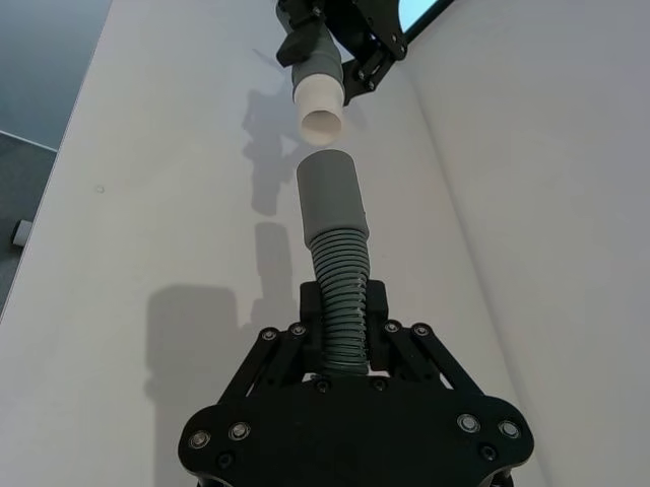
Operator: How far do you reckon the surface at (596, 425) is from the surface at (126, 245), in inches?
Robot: About 17.6 inches apart.
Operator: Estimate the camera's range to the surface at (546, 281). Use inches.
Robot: The camera is 17.9 inches from the surface at (546, 281).
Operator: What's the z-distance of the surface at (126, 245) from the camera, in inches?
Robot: 9.5 inches or so.
